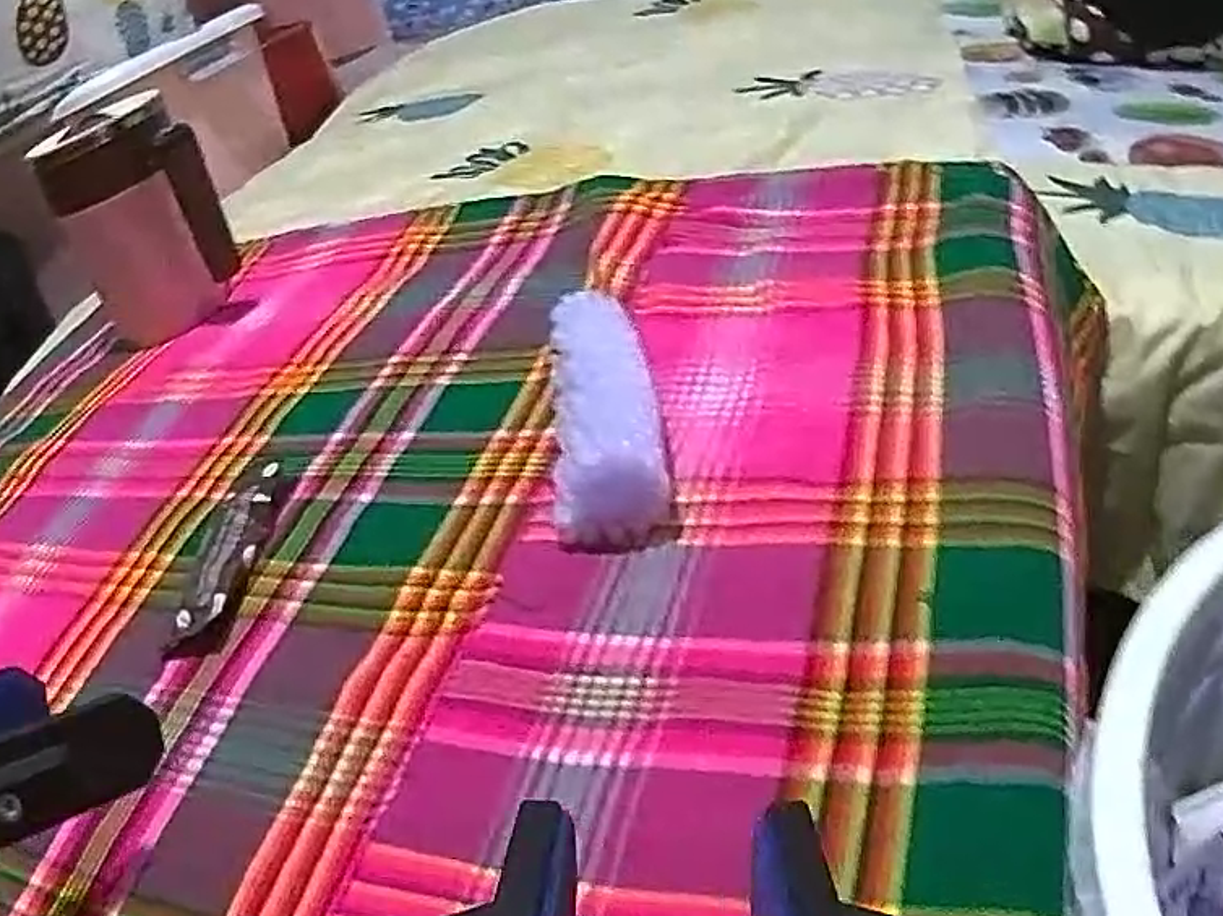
**If the image were rotated 90 degrees counterclockwise, would the wrapper be below or above the roll?**
below

**From the camera's viewpoint, would 'go left of the wrapper' be a good hint for finding the roll?**
no

